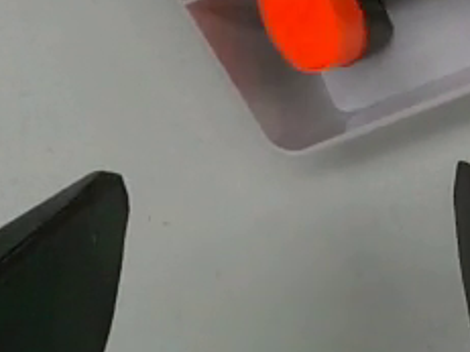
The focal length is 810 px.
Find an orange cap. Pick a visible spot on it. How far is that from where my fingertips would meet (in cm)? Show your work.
Where the fingertips would meet: pixel (288, 185), depth ≈ 14.9 cm
Orange cap: pixel (310, 13), depth ≈ 20.3 cm
Ahead = object depth − fingertip depth = 20.3 − 14.9 = 5.4 cm
Right of the fingertips ≈ 0.3 cm
Down from the fingertips ≈ -3.6 cm
Distance = √(ahead² + right² + down²) = √(5.4² + 0.3² + (-3.6)²) = 6.5 cm
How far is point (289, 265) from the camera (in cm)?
29.8
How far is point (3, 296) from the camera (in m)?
0.09
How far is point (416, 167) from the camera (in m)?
0.28
